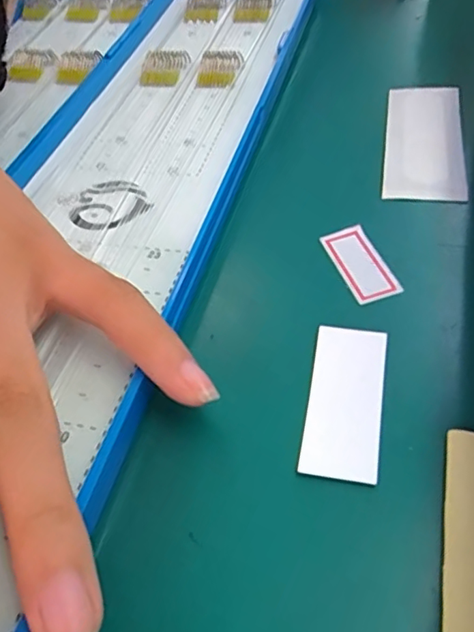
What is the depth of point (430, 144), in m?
0.22
